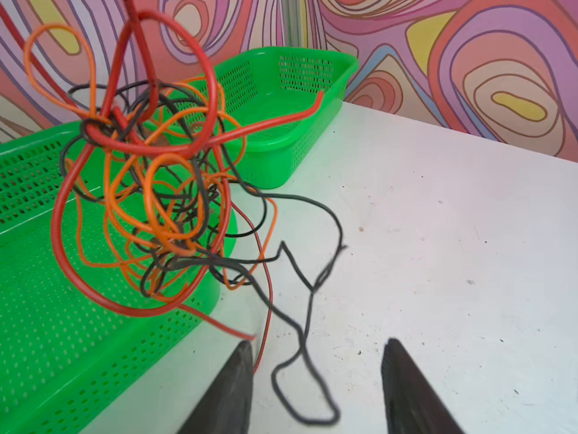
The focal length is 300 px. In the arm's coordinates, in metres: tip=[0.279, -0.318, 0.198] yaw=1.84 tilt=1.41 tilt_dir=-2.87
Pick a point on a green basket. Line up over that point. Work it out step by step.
Green basket: at (11, 358)
Going straight down, the gripper lands: below the image
Error right in the image ~ -0.291 m
Error up in the image ~ 0.092 m
Image right, in the arm's axes = (cos(yaw), sin(yaw)) = (cos(1.84), sin(1.84)) = (-0.266, 0.964)
Image up, in the arm's axes = (-sin(yaw), cos(yaw)) = (-0.964, -0.266)
Move = error right * image right + error up * image up = -0.291 * (-0.266, 0.964) + 0.092 * (-0.964, -0.266) = (-0.011, -0.305) m
Goal = tip + move = (0.279, -0.318) + (-0.011, -0.305) = (0.268, -0.623) m
Distance to move = sqrt((-0.011)**2 + (-0.305)**2) = 0.305 m
Lined up before the move (within 0.02 m)? 0.305 >= 0.02, so no
